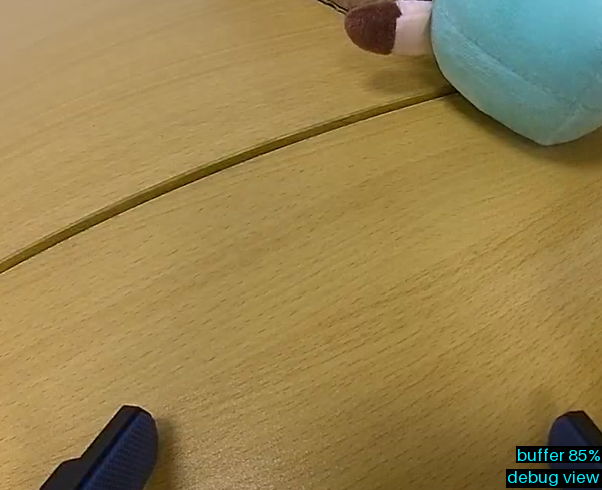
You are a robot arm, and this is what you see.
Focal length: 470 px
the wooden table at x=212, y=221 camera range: 17.0 centimeters
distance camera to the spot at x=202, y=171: 19.0 centimeters
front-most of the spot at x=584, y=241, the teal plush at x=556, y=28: the teal plush at x=556, y=28
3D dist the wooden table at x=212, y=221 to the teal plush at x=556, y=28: 14.0 centimeters
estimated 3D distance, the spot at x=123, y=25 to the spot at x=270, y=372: 31.1 centimeters
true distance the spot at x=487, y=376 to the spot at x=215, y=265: 9.5 centimeters
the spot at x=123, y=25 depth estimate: 31.8 centimeters
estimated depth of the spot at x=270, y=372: 13.1 centimeters
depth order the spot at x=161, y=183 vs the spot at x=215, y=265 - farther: the spot at x=161, y=183
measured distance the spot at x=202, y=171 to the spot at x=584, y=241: 15.4 centimeters
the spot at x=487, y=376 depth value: 12.2 centimeters
